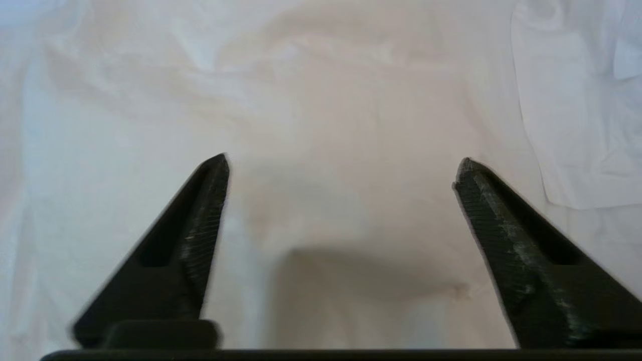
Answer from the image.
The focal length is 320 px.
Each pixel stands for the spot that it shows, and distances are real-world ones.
spatial distance the spot at pixel (96,103) to the spot at pixel (70,67): 46 mm
3D dist the spot at pixel (33,201) to the spot at pixel (609,176): 398 mm
the spot at pixel (609,176) camera depth: 247 mm
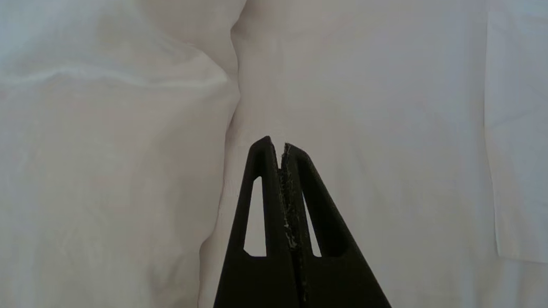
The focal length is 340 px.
spatial distance the spot at pixel (66,245) to the spot at pixel (368,241): 208 mm
3D dist the spot at pixel (484,84) to the spot at pixel (81,245): 295 mm
the spot at pixel (173,168) camera depth: 242 mm
